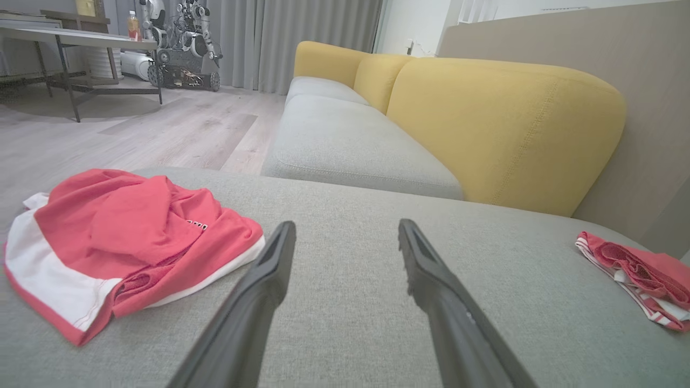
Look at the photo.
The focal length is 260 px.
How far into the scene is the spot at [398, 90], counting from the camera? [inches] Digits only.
58.3
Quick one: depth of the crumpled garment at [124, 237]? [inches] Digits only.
9.3
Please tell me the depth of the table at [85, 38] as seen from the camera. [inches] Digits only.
53.6
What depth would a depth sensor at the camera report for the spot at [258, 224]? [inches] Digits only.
11.9
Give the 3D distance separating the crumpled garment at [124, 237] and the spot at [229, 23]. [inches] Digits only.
147.2
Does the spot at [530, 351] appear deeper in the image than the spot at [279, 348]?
Yes
